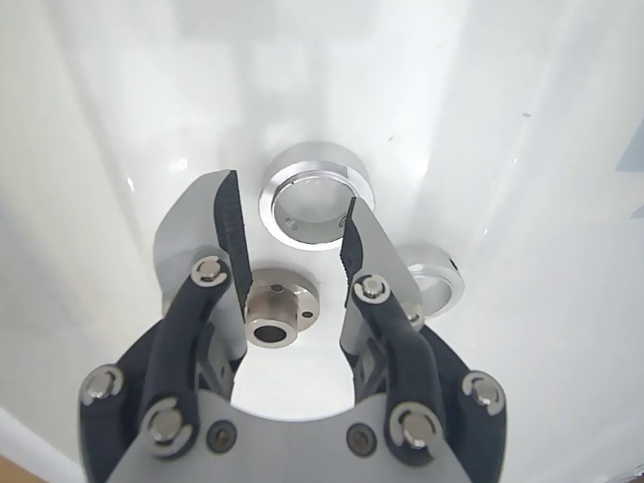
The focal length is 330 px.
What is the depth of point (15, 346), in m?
0.167
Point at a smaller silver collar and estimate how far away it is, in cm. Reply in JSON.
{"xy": [437, 287], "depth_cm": 18.0}
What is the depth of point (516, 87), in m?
0.121
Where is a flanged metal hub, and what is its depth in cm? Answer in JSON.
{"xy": [274, 316], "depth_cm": 17.6}
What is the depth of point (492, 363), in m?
0.243
